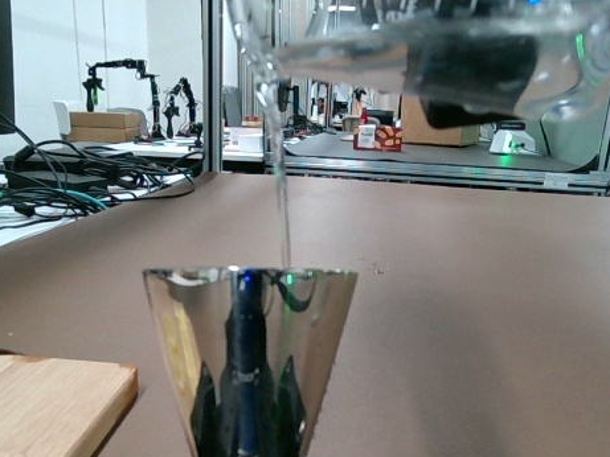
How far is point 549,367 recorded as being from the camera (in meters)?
0.36

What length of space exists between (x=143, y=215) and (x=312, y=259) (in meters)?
0.33

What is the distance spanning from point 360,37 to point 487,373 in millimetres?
254

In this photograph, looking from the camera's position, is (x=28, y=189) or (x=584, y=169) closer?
(x=28, y=189)

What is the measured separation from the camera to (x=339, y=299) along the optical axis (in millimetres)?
106

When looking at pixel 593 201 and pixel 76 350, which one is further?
pixel 593 201

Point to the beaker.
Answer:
[437, 12]

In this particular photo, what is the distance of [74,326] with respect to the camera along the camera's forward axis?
1.263ft

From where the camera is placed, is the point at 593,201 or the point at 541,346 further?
the point at 593,201

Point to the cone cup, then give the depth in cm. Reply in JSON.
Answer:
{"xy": [250, 329], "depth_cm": 9.9}

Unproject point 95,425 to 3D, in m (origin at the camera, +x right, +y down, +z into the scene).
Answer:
(-0.104, 0.098, 0.246)

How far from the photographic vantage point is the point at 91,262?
0.55 meters

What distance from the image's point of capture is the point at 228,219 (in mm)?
784

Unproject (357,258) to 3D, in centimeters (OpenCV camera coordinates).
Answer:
(6.2, 3.6, 60.6)

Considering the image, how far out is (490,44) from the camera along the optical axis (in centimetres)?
17.5

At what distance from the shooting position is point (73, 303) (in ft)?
1.42

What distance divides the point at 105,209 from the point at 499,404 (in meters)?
0.71

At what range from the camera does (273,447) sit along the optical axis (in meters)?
0.10

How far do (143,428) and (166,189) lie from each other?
81.6 centimetres
